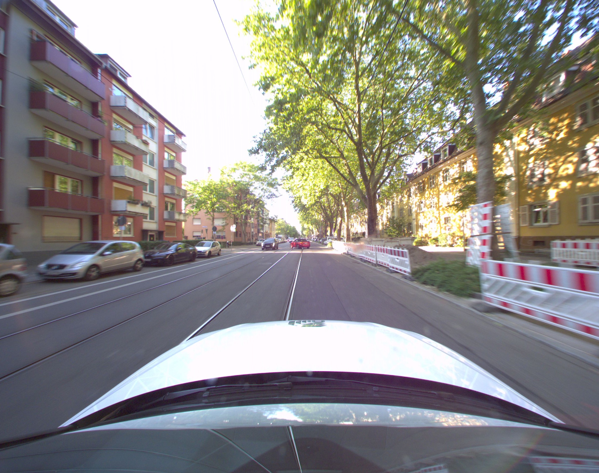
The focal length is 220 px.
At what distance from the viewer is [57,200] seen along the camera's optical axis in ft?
43.7

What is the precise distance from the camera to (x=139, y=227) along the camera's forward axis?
20.7 meters

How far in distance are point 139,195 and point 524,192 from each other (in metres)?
32.8

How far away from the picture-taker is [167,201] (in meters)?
25.3

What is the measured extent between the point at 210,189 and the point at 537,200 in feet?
128

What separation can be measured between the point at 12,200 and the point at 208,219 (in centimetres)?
3693

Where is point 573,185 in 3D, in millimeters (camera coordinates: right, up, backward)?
(17309, 3158, -14396)

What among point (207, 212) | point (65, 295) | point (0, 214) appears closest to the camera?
point (65, 295)

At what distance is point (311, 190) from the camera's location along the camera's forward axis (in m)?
30.7

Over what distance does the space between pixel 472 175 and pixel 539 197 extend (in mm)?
4569

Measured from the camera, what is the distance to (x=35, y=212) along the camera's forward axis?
13.1 m

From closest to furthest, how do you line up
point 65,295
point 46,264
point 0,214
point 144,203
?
point 65,295 < point 46,264 < point 0,214 < point 144,203

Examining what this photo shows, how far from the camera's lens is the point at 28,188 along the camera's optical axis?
1285 cm

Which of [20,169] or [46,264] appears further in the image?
[20,169]

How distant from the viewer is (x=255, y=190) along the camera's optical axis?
137 ft

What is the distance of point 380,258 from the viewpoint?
1188 cm

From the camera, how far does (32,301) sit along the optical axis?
576 cm

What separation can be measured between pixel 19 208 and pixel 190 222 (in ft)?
122

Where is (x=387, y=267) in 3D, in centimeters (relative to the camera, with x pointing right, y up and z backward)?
(419, -159, -1117)

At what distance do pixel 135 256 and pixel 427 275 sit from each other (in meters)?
13.3

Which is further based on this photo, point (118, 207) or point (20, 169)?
point (118, 207)

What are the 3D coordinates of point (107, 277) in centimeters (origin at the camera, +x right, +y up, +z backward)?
(-842, -180, -964)

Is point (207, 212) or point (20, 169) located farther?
point (207, 212)
